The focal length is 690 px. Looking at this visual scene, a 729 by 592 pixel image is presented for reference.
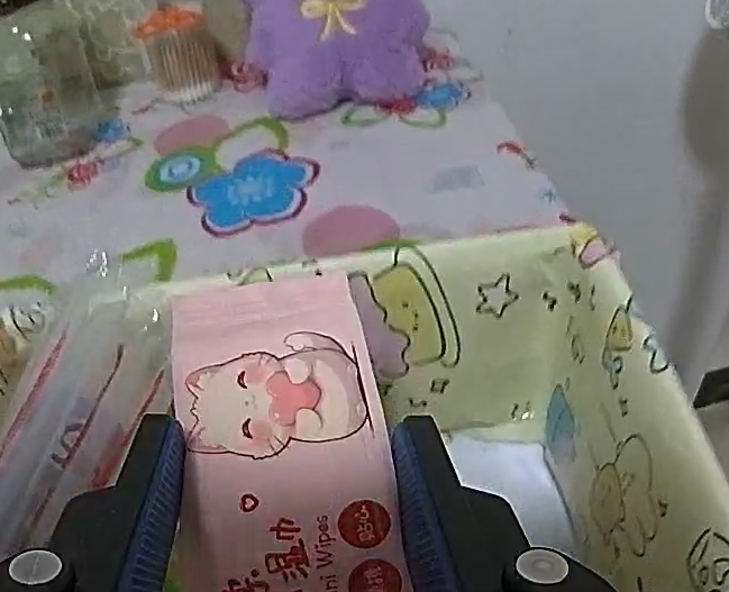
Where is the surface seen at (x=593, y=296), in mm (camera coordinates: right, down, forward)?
(67, 0, 195)

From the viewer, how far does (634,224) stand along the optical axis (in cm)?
80.6

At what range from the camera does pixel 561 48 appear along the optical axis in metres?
0.65

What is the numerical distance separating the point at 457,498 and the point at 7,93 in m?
0.48

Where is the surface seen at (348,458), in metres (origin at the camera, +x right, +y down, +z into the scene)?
(-0.002, 0.029, 0.120)

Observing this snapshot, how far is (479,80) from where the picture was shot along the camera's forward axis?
51.4 centimetres

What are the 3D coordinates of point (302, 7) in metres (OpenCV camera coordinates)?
(-0.041, -0.205, 0.462)

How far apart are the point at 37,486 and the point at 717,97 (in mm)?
793

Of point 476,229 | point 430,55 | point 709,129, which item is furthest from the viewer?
point 709,129

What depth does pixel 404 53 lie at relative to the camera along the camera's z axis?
1.587 ft

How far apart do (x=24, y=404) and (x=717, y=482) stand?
6.04 inches

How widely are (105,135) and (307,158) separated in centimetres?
19.2

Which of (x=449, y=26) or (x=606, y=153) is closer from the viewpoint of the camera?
(x=449, y=26)

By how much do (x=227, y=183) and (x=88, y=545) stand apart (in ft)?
1.24

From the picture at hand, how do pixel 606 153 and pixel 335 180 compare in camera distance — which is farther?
pixel 606 153

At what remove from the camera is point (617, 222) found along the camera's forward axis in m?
0.80

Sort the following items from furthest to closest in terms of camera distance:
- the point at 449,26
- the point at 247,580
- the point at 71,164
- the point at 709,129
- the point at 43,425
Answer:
the point at 709,129
the point at 449,26
the point at 71,164
the point at 43,425
the point at 247,580

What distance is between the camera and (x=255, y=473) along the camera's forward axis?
0.12 meters

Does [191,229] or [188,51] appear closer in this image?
[191,229]

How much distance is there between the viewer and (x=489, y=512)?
95 mm

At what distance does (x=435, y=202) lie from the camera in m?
0.40

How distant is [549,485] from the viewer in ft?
0.79

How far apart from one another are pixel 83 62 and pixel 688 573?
51.9cm
